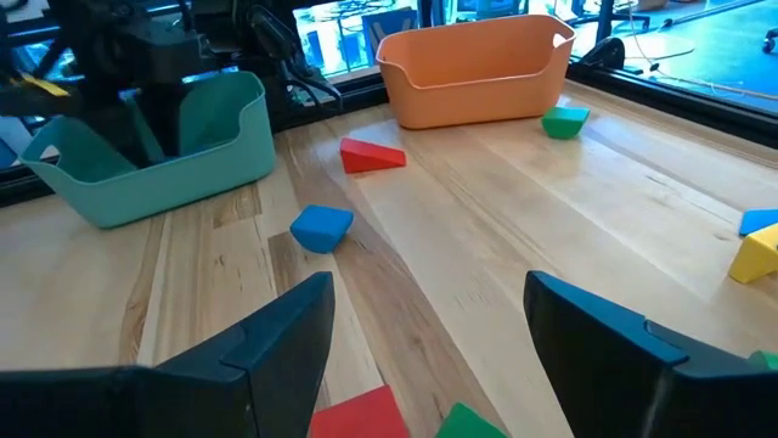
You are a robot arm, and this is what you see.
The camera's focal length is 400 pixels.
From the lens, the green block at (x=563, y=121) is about 15 inches away.
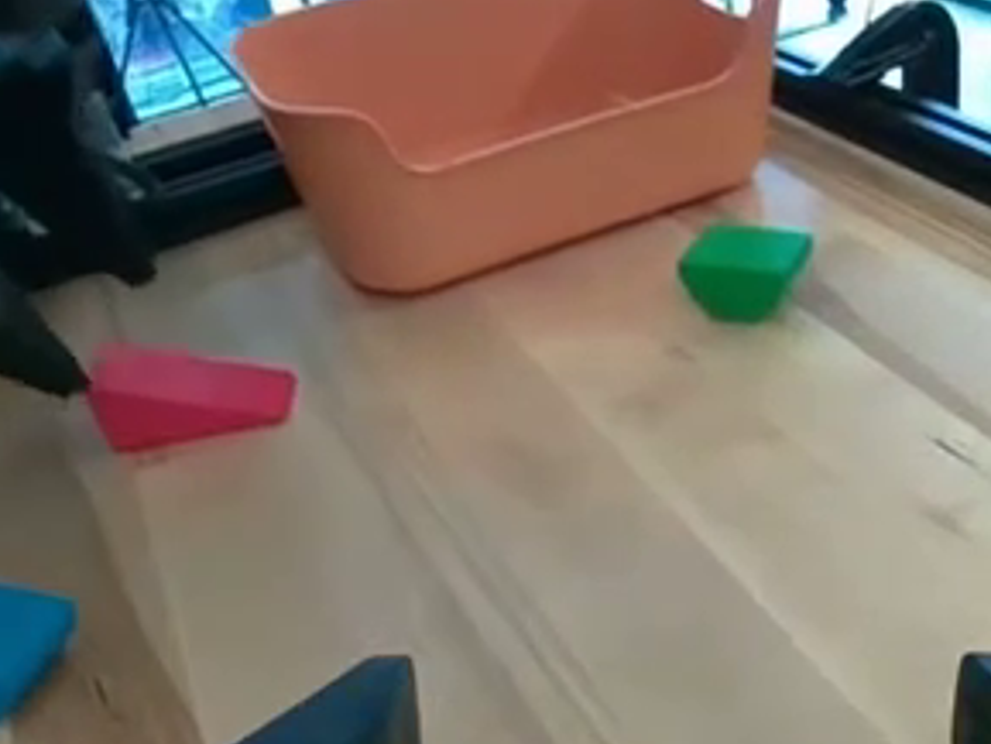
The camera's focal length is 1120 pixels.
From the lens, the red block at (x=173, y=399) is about 14 inches away.
